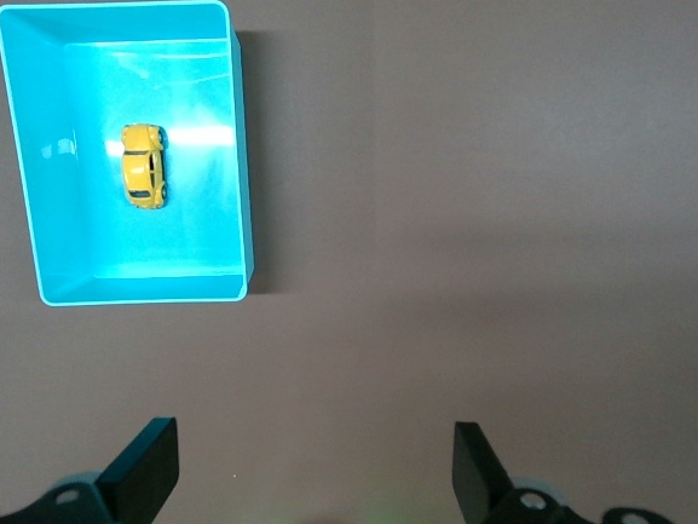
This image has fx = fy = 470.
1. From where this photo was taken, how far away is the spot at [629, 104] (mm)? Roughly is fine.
It's roughly 608 mm from the lens.
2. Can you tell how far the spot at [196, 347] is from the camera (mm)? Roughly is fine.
Approximately 654 mm.
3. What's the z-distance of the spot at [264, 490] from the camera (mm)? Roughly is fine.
About 696 mm from the camera.
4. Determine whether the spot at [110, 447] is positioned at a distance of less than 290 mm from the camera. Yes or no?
No
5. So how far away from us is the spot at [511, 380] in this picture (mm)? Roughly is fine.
Maybe 673 mm.
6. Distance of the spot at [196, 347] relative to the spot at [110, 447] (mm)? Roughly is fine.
Straight line: 206 mm.
